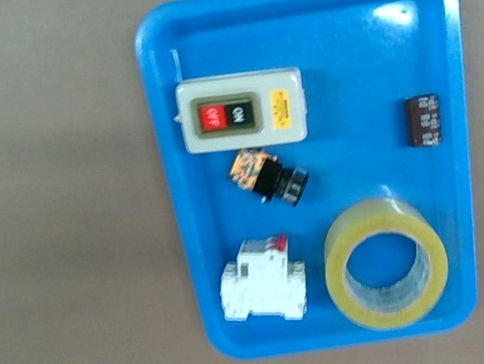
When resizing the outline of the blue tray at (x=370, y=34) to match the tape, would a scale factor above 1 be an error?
Yes
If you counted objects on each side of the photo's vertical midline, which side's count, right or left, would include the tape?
Right
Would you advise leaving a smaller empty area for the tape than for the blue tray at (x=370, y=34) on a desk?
Yes
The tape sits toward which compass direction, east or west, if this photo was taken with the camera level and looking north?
East
